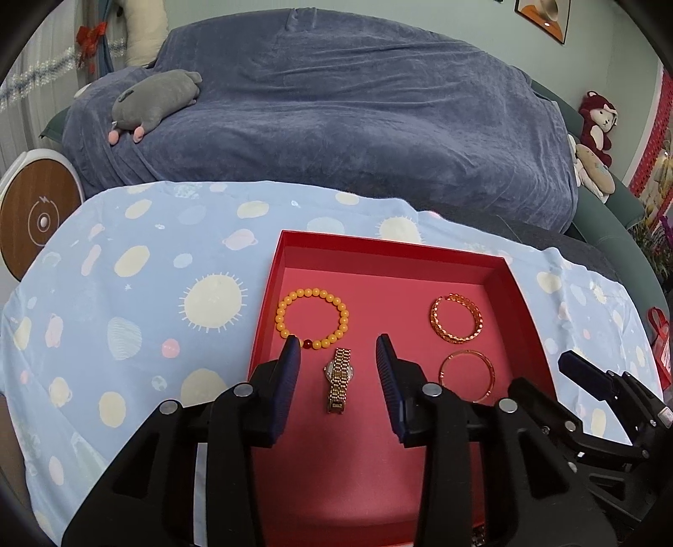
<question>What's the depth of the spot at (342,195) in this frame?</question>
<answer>Estimated at 364 mm.</answer>
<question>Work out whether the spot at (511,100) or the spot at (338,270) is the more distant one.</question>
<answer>The spot at (511,100), I'd say.</answer>
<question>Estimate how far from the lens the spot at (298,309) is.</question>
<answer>That's 230 mm.</answer>
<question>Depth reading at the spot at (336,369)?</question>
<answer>The depth is 191 mm.</answer>
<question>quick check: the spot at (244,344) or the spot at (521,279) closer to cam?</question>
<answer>Pretty sure it's the spot at (244,344).</answer>
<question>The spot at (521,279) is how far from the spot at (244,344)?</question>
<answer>358 mm</answer>
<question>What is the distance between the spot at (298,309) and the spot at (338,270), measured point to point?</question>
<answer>Close to 59 mm.</answer>
